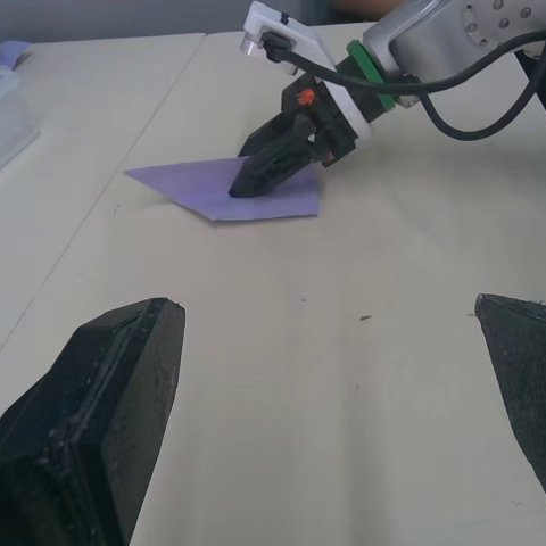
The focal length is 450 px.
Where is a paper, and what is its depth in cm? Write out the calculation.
Position in the image: (197, 184)
Edges: (222, 159), (222, 220)
Size in the image = 220 - 159 = 61 px
Actual size ≈ 4.9 cm
Distance from the camera = focal length * actual size / size in the image = 450 * 4.9 / 61 = 36.1 cm
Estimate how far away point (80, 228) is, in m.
0.36
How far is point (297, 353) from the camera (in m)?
0.26
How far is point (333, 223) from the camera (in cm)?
33.3
